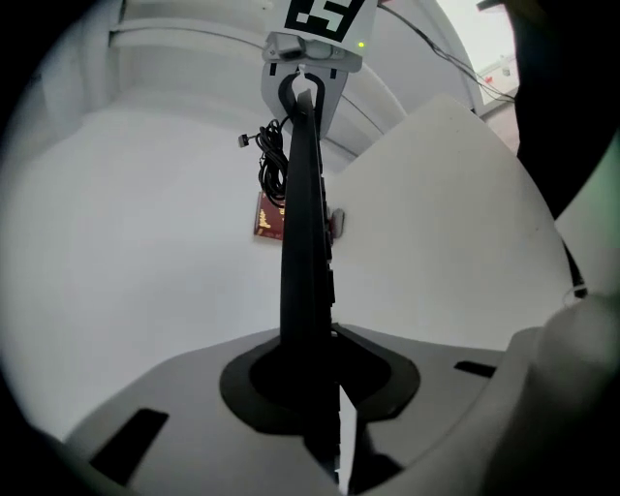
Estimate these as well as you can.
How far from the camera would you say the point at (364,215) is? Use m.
Maybe 0.445 metres.
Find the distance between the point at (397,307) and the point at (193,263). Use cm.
54.6 centimetres or so.
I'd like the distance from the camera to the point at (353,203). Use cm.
I'd say 49.1 centimetres.
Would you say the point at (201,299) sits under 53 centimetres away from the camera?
Yep
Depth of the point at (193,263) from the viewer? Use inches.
12.8 inches from the camera.
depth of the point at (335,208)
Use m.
I'd say 0.568 metres.
